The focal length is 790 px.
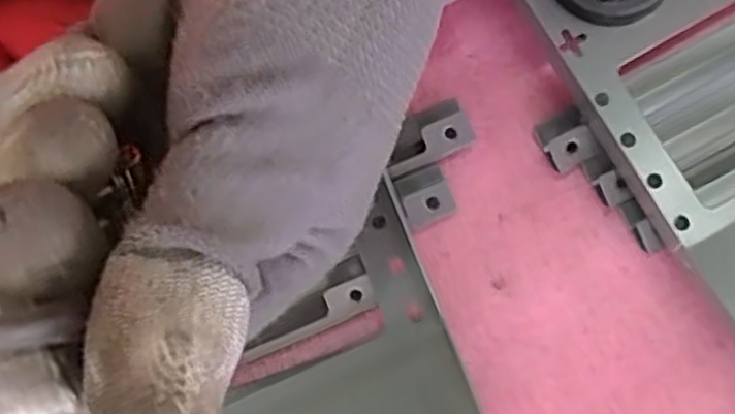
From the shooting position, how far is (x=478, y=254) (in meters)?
0.23

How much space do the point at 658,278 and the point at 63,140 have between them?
0.517 ft

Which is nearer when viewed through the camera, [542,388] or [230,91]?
[230,91]

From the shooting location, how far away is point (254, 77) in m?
0.14

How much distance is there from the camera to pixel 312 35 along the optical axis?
0.483 ft

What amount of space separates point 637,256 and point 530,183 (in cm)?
3.9

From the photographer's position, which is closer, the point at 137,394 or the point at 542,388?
the point at 137,394

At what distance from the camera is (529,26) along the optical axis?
24.0 cm

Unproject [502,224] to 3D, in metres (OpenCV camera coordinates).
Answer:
(0.041, 0.005, 0.232)

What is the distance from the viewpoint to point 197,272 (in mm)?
141

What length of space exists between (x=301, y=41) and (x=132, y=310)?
0.177 ft

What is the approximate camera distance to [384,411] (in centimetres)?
21.3

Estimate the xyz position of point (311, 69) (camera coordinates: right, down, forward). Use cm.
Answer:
(-0.9, -2.6, 14.8)

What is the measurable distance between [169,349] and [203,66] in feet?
0.16

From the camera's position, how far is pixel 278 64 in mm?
146

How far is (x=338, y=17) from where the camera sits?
0.15 metres

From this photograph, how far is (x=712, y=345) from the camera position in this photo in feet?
0.70

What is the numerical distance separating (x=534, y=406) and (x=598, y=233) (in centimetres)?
5.3

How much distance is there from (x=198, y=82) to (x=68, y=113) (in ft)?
0.08

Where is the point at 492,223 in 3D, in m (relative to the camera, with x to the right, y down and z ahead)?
(0.039, 0.005, 0.233)
